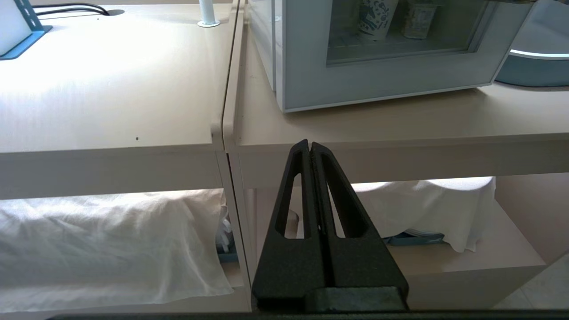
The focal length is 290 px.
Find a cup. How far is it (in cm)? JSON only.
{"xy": [376, 27], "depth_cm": 50.7}
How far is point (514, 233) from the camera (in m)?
0.863
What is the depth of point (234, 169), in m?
0.436
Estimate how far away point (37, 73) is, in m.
0.538
